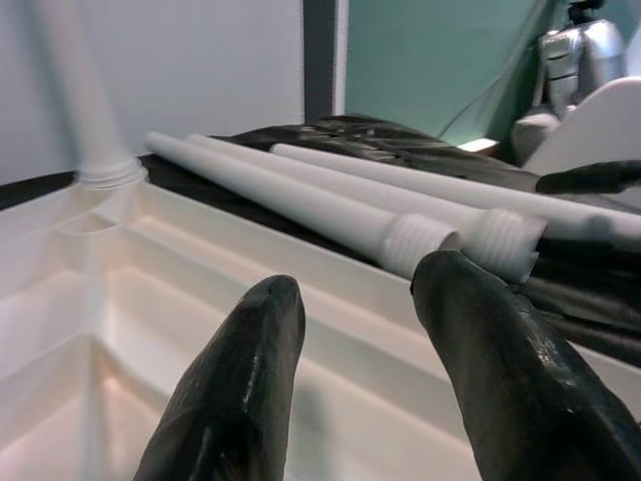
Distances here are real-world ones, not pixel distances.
1. distance from the point at (405, 171) to the point at (588, 209)?
The distance separating the point at (405, 171) and the point at (588, 209) is roughly 13.6 centimeters.
2. does the point at (510, 362) sit further than 4 centimeters away from the lens
Yep
3. Along the viewing direction, how far away is the point at (467, 242)?
The z-distance from the camera to the point at (467, 242) is 24.5 centimeters.
4. Say the depth of the point at (530, 277).
The range from the camera to the point at (530, 277) is 26.6 centimeters.
5. Tell me which of the point at (333, 213) and the point at (405, 171) sits nearer to the lens.
The nearer to the camera, of the point at (333, 213) and the point at (405, 171), is the point at (333, 213).
